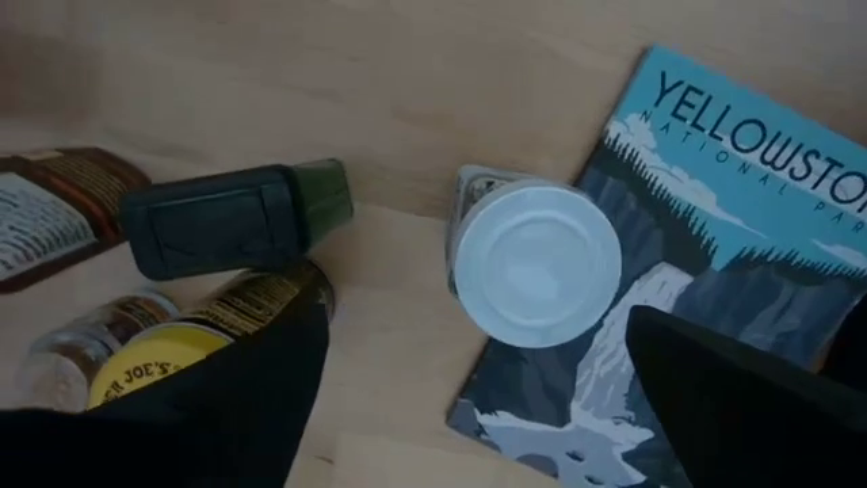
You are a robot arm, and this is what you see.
[request] Give a pixel on a dark box, and its distance along the optical axis in cm. Not visible? Then just say 'None'.
[reply] column 230, row 216, 13.9 centimeters
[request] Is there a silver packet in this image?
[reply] no
